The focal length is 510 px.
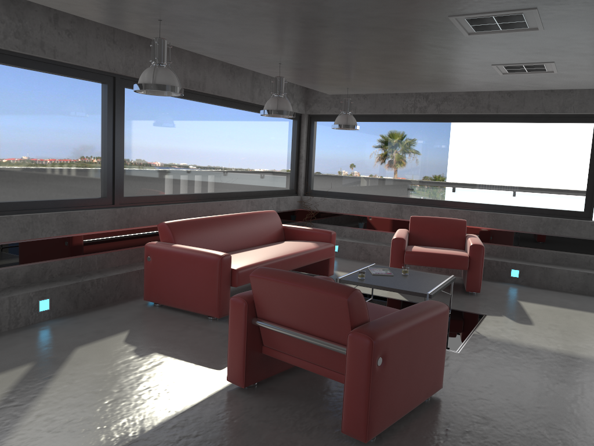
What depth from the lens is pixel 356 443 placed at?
297cm

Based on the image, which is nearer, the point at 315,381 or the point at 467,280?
the point at 315,381

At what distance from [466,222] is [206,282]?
4.15 metres

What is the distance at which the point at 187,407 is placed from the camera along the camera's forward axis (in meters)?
3.30

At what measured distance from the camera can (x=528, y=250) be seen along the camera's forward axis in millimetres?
7670

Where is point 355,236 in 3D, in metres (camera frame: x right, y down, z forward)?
(1.03, 0.24, 9.05)

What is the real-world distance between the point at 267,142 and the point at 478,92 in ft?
11.2

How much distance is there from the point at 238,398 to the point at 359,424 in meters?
0.93

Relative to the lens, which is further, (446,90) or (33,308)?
(446,90)

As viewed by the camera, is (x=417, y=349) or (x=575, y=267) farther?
(x=575, y=267)

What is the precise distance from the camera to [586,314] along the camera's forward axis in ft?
19.6

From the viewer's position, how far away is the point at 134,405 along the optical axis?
3284 millimetres

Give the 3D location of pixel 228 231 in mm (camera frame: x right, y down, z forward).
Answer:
(-839, 103, 6275)

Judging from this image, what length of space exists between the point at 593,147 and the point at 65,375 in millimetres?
7195

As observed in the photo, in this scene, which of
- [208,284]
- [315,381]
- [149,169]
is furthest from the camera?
[149,169]

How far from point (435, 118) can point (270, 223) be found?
3.34 meters

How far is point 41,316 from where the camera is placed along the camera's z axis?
4786mm

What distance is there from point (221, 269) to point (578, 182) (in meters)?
5.51

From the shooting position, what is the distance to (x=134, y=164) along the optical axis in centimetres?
617

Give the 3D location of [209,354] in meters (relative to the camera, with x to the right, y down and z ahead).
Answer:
(-0.71, 1.07, 4.20)

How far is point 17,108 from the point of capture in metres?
4.87

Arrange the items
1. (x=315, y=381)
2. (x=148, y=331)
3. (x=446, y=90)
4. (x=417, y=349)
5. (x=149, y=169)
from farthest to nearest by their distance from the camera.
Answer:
(x=446, y=90) → (x=149, y=169) → (x=148, y=331) → (x=315, y=381) → (x=417, y=349)

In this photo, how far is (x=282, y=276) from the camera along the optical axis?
3266 mm
